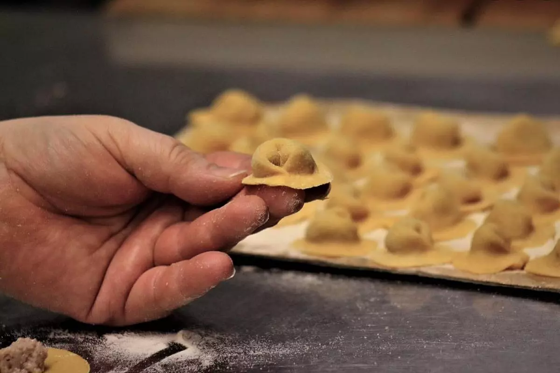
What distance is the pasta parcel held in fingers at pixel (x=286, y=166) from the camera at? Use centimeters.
45.0cm

